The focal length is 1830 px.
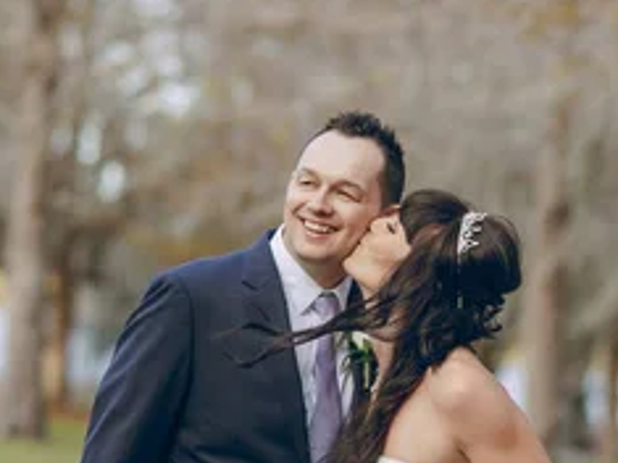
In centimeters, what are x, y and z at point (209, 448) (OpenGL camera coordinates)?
(-22, -47, -393)

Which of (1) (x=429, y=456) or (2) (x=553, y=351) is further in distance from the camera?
(2) (x=553, y=351)

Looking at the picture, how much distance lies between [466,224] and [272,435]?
619 mm

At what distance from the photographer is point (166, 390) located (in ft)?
12.9

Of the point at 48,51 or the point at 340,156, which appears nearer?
the point at 340,156

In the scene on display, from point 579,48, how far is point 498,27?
4.39m

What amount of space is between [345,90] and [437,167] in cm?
132

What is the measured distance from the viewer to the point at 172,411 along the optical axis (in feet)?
12.9

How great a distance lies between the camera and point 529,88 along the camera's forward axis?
59.8 feet

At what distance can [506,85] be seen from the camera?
20.0 m

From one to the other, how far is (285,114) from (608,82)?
26.4 feet

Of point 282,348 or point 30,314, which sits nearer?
point 282,348

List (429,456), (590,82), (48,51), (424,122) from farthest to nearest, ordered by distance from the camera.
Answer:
(48,51)
(424,122)
(590,82)
(429,456)

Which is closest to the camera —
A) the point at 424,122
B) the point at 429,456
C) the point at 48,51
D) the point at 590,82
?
the point at 429,456

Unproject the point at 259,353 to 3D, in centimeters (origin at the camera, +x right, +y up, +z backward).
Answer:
(-11, -26, -393)

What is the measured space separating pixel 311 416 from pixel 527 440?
21.5 inches

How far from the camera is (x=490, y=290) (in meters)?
3.80

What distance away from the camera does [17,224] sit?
1099 inches

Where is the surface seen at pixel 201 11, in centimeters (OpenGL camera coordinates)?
(-142, 288, -2424)

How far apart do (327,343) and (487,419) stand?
51cm

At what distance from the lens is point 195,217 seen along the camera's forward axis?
2716 cm

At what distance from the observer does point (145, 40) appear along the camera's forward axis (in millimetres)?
25810

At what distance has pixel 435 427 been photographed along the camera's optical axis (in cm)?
375
